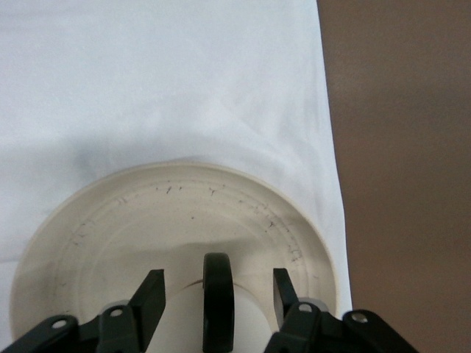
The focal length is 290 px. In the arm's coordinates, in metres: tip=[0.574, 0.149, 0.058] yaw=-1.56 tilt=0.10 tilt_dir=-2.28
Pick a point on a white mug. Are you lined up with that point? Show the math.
White mug: at (193, 317)
Spot straight below the gripper: (218, 281)
Gap right in the picture ~ -0.018 m
Gap up in the picture ~ -0.044 m
Picture right, in the arm's axes = (cos(yaw), sin(yaw)) = (cos(-1.56), sin(-1.56)) = (0.011, -1.000)
Picture up, in the arm's axes = (-sin(yaw), cos(yaw)) = (1.000, 0.011)
Move = gap right * picture right + gap up * picture up = -0.018 * (0.011, -1.000) + (-0.044) * (1.000, 0.011) = (-0.044, 0.018) m
New position = tip + move = (0.574, 0.149) + (-0.044, 0.018) = (0.530, 0.167) m
Distance to move = sqrt((-0.044)**2 + 0.018**2) = 0.048 m
Lined up (within 0.02 m)? 0.048 >= 0.02, so no
